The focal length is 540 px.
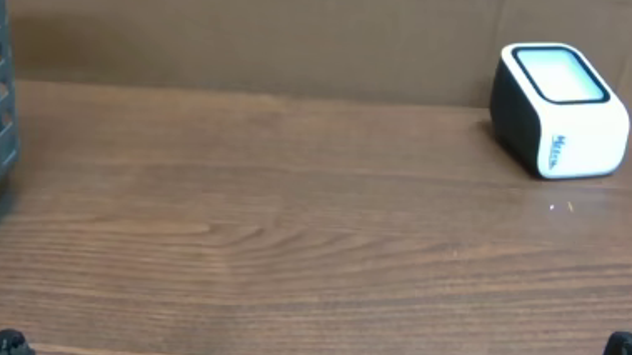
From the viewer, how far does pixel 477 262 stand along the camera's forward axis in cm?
37.3

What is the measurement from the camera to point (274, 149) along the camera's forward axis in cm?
49.5

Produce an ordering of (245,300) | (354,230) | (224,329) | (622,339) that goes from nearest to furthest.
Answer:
(622,339) → (224,329) → (245,300) → (354,230)

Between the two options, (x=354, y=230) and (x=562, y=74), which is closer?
(x=354, y=230)

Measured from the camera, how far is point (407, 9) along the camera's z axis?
0.563 meters

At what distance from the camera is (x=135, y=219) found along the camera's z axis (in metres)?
0.394

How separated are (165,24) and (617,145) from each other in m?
0.462

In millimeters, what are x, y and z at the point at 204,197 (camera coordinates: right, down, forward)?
(-87, 15, 422)

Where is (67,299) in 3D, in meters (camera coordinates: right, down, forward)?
(-0.149, 0.073, 0.322)

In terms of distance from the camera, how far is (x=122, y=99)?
57.4cm

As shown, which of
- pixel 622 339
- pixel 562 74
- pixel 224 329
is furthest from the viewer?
pixel 562 74

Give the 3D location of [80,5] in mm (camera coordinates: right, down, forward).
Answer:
(-254, -186, 577)

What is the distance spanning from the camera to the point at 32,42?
602 mm

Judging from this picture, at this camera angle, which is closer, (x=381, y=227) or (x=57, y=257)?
(x=57, y=257)

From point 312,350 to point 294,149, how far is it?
0.232 metres

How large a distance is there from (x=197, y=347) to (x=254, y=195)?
15.4 centimetres

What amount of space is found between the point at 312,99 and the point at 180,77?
155mm

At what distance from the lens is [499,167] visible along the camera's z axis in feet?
1.603

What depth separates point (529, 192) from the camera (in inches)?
17.88

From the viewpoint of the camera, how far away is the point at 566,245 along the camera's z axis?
393 millimetres

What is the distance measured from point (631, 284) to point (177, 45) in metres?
0.485

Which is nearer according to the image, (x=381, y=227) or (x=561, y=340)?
(x=561, y=340)

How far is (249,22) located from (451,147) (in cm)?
25.1
